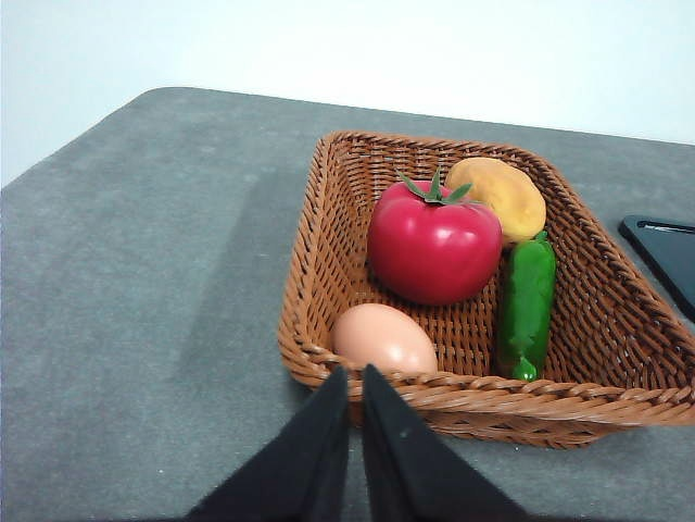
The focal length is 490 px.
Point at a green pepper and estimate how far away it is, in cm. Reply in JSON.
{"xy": [526, 305], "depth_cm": 29.2}
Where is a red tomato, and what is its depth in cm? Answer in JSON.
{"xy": [434, 246], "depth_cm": 28.4}
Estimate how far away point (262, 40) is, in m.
0.654
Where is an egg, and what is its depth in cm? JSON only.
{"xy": [383, 338], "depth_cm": 23.9}
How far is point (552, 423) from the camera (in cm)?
22.9
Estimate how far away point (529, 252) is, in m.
0.327
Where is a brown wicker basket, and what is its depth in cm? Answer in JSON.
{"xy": [315, 246], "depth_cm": 27.2}
